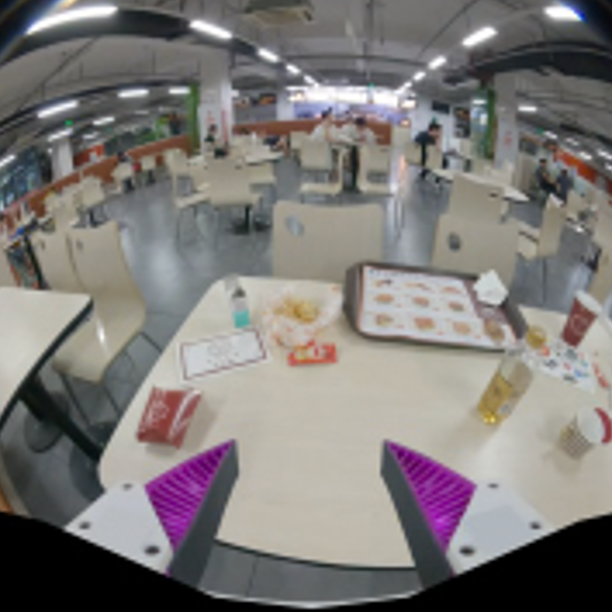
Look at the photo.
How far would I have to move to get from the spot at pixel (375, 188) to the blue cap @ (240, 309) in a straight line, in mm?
It comes to 2633 millimeters.
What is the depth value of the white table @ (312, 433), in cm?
It's about 39.9 centimeters away.
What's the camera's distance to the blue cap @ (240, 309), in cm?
57.3 centimeters from the camera.
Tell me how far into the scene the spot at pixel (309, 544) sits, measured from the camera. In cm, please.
It's 26.7 centimeters away.
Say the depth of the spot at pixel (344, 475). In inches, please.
It's roughly 13.5 inches from the lens.
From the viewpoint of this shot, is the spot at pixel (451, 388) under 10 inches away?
No.
